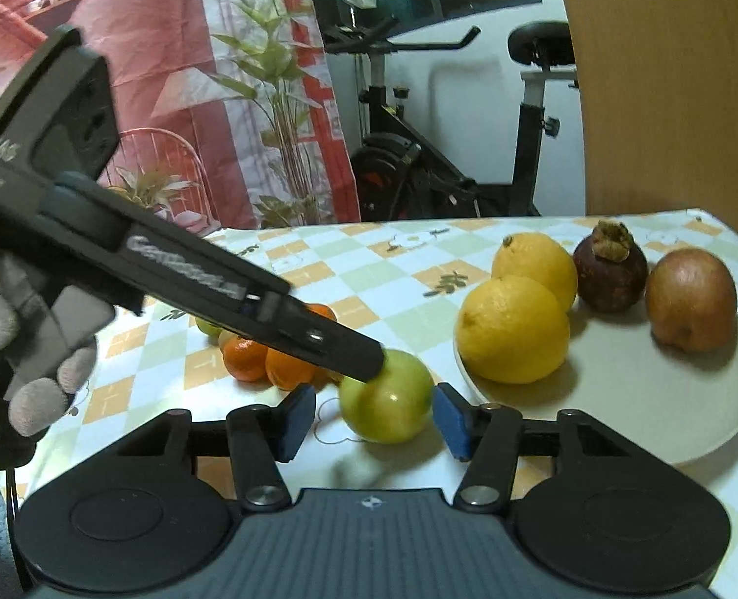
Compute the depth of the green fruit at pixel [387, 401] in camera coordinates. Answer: 5.0 in
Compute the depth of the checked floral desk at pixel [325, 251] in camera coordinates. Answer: 16.8 in
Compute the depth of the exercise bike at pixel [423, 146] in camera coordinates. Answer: 42.0 in
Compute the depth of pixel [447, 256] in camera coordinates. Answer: 13.9 in
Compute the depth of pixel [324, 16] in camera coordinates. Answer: 51.4 in
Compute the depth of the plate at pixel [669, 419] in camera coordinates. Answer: 4.8 in
